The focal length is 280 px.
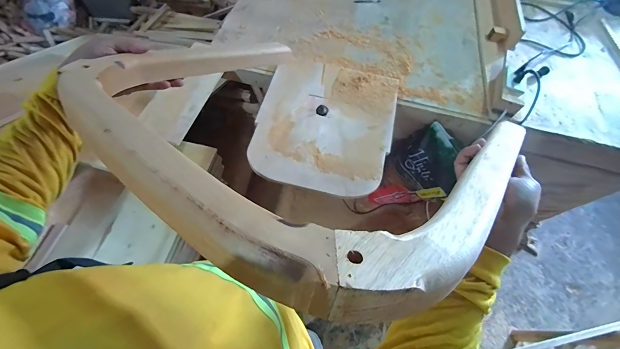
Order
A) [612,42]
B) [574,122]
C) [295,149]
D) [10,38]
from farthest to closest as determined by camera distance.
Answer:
[10,38]
[612,42]
[574,122]
[295,149]

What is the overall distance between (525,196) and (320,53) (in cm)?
99.1

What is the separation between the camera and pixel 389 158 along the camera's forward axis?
1350 millimetres

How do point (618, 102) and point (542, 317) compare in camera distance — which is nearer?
point (618, 102)

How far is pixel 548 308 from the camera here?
1.383 m

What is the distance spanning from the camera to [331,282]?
173 millimetres

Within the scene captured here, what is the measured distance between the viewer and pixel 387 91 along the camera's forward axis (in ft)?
3.444

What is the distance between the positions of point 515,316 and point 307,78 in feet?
4.968

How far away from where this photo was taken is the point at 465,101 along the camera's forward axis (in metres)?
1.062

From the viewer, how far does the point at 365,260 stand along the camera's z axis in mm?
192

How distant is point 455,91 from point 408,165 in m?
0.351

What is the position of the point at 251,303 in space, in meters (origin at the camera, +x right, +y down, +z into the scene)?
(-0.076, 0.168, 0.366)

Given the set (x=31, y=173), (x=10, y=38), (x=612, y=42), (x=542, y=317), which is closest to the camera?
(x=31, y=173)

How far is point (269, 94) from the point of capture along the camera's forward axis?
1005mm

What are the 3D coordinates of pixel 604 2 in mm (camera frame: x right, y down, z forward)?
(1372, -803, 1312)

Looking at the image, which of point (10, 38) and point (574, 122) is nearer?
point (574, 122)

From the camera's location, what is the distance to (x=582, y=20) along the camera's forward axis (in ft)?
4.124

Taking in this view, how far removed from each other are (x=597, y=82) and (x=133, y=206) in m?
1.874

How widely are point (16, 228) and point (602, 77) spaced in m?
1.791

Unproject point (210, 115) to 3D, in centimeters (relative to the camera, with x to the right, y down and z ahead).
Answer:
(-55.0, -32.7, 156.0)

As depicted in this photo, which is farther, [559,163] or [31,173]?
[559,163]

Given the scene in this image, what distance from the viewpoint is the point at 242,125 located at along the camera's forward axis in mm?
1610

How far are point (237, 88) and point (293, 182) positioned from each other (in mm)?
929
